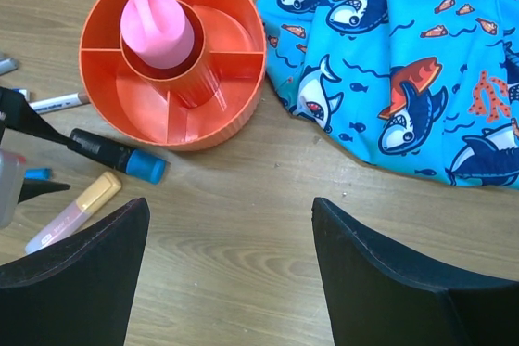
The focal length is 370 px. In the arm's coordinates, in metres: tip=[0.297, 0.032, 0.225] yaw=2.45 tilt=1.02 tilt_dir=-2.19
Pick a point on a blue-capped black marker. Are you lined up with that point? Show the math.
Blue-capped black marker: at (136, 163)
Spot straight below the gripper: (262, 209)
Error right in the image ~ -0.121 m
Error up in the image ~ 0.046 m
Image right, in the arm's axes = (cos(yaw), sin(yaw)) = (cos(2.45), sin(2.45)) = (-0.770, 0.638)
Image up, in the arm's axes = (-sin(yaw), cos(yaw)) = (-0.638, -0.770)
Move = error right * image right + error up * image up = -0.121 * (-0.770, 0.638) + 0.046 * (-0.638, -0.770) = (0.064, -0.113) m
Target = tip + move = (0.297, 0.032) + (0.064, -0.113) = (0.361, -0.081) m
Length of the move = sqrt(0.064**2 + (-0.113)**2) = 0.130 m
Lined up (within 0.02 m)? 0.130 >= 0.02, so no
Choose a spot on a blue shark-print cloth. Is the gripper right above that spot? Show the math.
Blue shark-print cloth: at (402, 41)
Spot straight below the gripper: (262, 209)
Error right in the image ~ 0.125 m
Error up in the image ~ 0.139 m
Image right, in the arm's axes = (cos(yaw), sin(yaw)) = (cos(2.45), sin(2.45)) = (-0.770, 0.638)
Image up, in the arm's axes = (-sin(yaw), cos(yaw)) = (-0.638, -0.770)
Move = error right * image right + error up * image up = 0.125 * (-0.770, 0.638) + 0.139 * (-0.638, -0.770) = (-0.185, -0.027) m
Target = tip + move = (0.297, 0.032) + (-0.185, -0.027) = (0.112, 0.005) m
Length of the move = sqrt((-0.185)**2 + (-0.027)**2) = 0.187 m
Lined up (within 0.02 m)? 0.187 >= 0.02, so no
